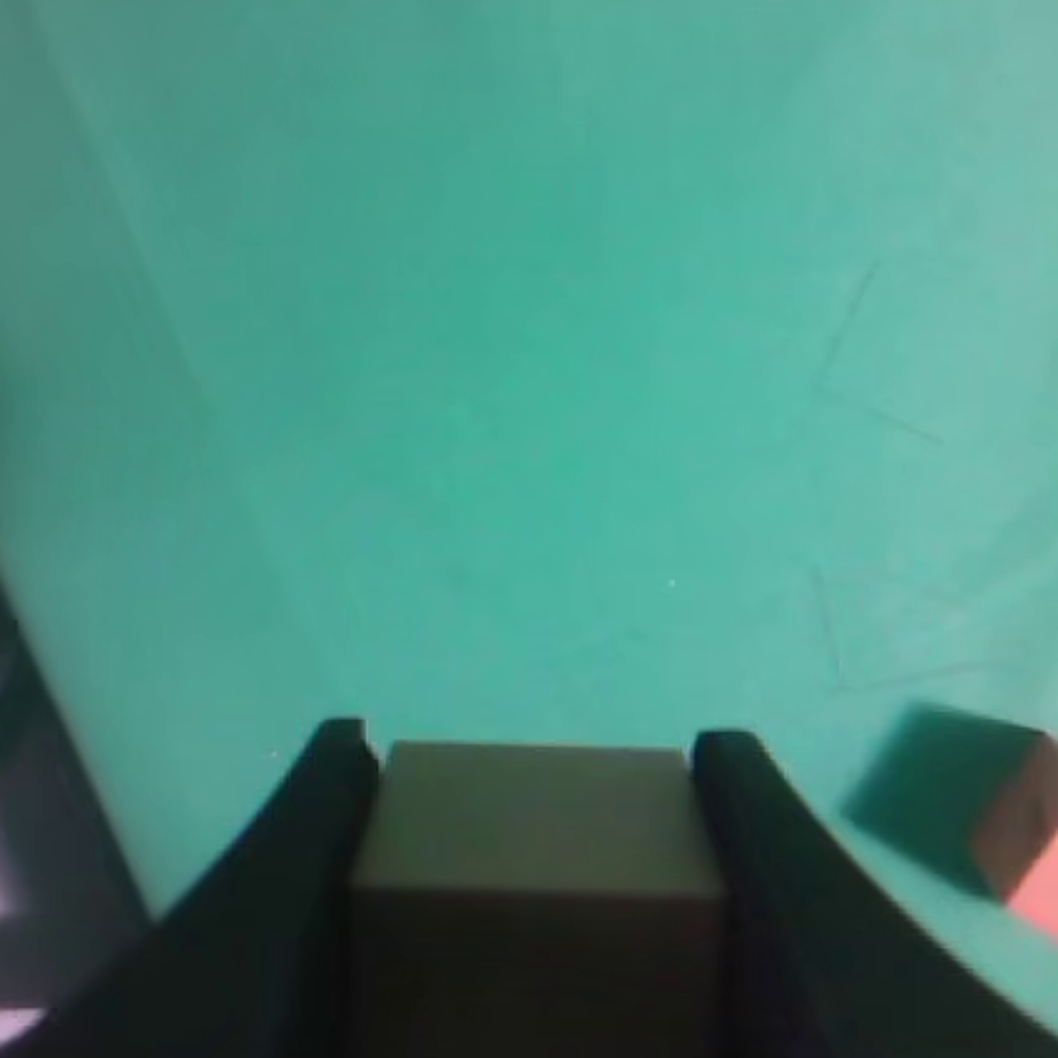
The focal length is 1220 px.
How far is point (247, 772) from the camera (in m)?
0.28
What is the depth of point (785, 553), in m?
0.26
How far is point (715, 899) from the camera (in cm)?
9.0
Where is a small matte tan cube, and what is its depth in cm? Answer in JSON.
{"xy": [538, 887], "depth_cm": 9.1}
